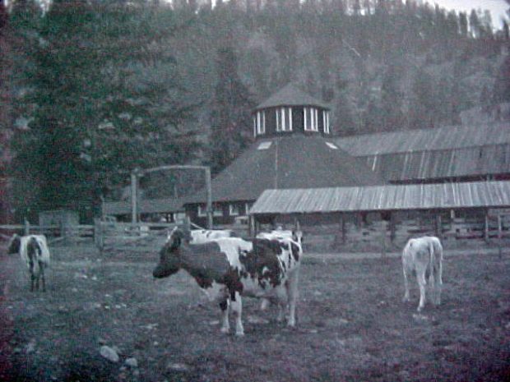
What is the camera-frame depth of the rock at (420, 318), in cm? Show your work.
Edge pixels: (412, 314), (428, 319)
Real size across the line of sight ≈ 28.8 cm
Apparent size = √((428 - 412)² + (319 - 314)²) = 17 px
Focal length ≈ 600 px
Depth = focal length · real size / apparent size = 600 · 28.8 / 17 = 1016.5 cm
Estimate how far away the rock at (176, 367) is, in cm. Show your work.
Edge pixels: (167, 367), (188, 367)
Real size across the line of sight ≈ 24.4 cm
Apparent size = 188 - 167 = 21 px
Depth = focal length · real size / apparent size = 600 · 24.4 / 21 = 697.1 cm
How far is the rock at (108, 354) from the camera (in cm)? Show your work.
Edge pixels: (99, 348), (119, 358)
Real size across the line of sight ≈ 26.7 cm
Apparent size = √((119 - 99)² + (358 - 348)²) = 22 px
Depth = focal length · real size / apparent size = 600 · 26.7 / 22 = 728.2 cm
